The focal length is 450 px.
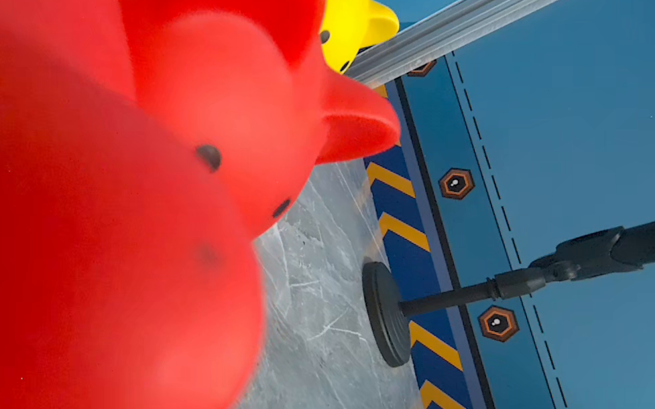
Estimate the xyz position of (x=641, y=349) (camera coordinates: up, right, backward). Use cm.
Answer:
(-17.1, 35.8, -65.3)

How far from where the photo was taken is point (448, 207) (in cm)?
75.8

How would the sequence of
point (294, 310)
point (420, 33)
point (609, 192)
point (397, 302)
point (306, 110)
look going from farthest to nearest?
point (420, 33), point (609, 192), point (397, 302), point (294, 310), point (306, 110)

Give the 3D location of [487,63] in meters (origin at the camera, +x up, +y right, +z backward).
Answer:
(0.186, 0.215, -0.790)

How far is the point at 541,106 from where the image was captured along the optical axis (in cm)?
75.2

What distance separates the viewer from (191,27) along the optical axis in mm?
92

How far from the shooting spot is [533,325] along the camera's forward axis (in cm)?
68.9

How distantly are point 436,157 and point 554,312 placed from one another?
257mm

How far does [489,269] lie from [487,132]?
0.187 metres

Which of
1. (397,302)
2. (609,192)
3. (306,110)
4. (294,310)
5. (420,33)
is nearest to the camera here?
(306,110)

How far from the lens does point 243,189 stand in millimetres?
120

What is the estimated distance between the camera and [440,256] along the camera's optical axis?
2.433ft

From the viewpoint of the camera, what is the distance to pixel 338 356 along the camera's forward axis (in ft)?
1.185

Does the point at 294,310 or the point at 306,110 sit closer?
the point at 306,110

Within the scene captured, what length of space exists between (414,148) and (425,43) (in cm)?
15.0

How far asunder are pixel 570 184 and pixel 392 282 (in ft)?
0.989

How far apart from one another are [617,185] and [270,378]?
598mm

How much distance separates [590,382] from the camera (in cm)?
65.7

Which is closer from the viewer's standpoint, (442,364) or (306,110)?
(306,110)

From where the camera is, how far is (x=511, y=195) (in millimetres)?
737

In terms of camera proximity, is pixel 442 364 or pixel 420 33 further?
pixel 420 33

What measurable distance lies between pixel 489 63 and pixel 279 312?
2.022 feet

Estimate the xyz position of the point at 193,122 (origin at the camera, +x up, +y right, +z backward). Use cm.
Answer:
(1.7, -3.0, -9.8)
